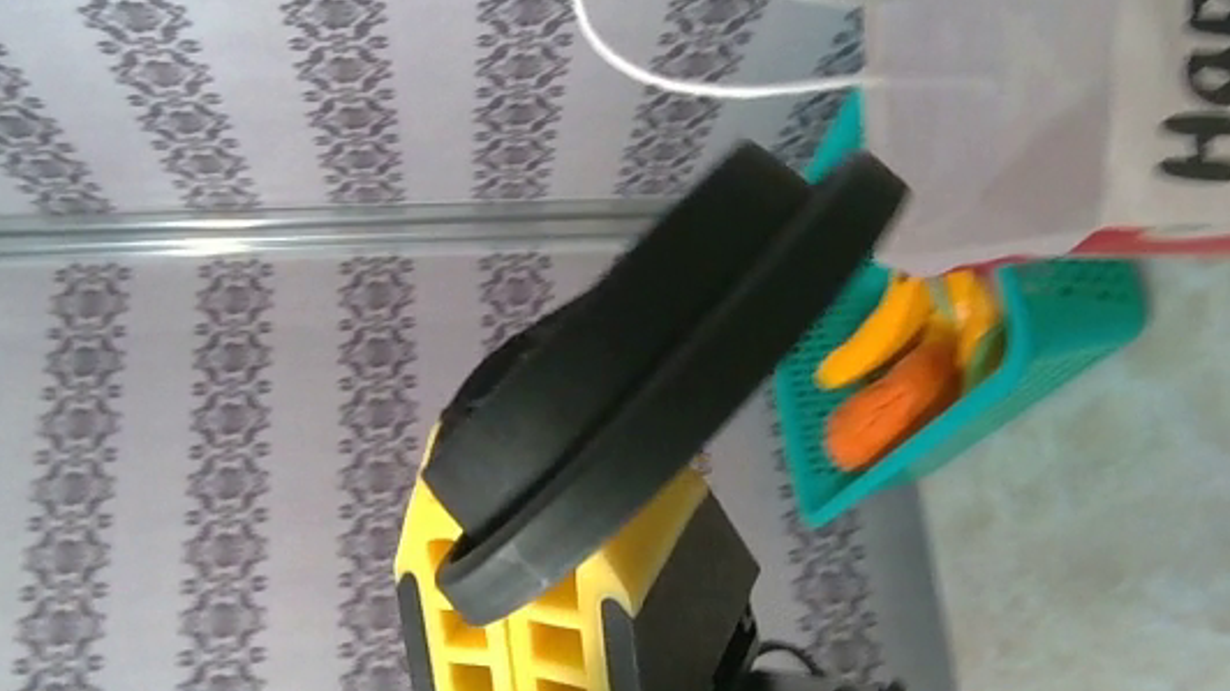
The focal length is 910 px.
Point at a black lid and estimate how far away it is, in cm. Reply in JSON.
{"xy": [597, 400], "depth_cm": 10.3}
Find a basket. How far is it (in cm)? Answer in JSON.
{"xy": [1076, 308], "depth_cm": 49.8}
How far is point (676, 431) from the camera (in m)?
0.097
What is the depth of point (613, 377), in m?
0.102
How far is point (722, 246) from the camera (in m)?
0.105
